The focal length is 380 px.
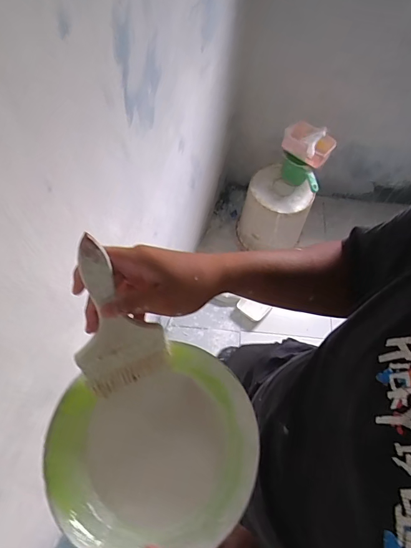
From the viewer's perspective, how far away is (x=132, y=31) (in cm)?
58.0

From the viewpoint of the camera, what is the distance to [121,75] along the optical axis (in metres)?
0.582

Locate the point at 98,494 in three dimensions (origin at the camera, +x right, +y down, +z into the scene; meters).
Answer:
(-0.109, 0.225, 0.387)

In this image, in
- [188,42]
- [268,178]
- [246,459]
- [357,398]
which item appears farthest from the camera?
[268,178]

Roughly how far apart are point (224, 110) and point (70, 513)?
1.466 meters

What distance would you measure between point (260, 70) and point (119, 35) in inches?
32.07

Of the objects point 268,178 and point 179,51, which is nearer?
point 179,51

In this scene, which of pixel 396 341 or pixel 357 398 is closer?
pixel 396 341

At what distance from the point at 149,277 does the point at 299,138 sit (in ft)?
4.427

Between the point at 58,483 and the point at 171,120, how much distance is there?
0.829 metres

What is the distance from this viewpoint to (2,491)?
2.063 feet

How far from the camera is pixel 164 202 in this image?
1130mm

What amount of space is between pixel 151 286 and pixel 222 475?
0.699 feet

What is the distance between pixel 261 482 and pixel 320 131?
4.570 feet

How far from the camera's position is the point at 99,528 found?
1.198 feet

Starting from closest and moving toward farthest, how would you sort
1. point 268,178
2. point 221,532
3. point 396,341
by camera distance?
point 396,341, point 221,532, point 268,178

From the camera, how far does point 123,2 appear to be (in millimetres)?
534

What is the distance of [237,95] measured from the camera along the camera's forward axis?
4.622 ft

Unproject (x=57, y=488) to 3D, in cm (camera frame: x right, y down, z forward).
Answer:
(-14.4, 20.9, 37.1)

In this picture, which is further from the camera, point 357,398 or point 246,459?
point 246,459

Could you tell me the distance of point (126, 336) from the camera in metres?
0.402

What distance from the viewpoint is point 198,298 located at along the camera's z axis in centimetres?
38.3

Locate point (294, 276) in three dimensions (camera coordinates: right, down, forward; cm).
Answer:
(10.1, 0.3, 43.2)
